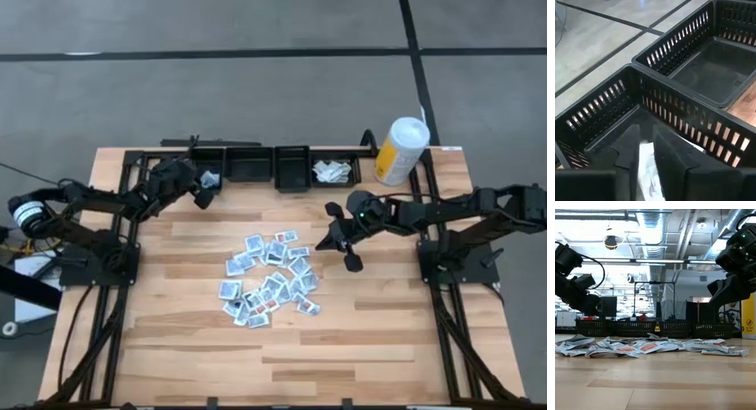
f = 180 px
Prompt: sideways move needed to align with the black slotted bin at pixel (x=617, y=106)?
Response: Left by 0.025 metres

Prompt: how far till the fingertips are even with the black slotted bin at pixel (x=617, y=106)
Response: 0.099 metres

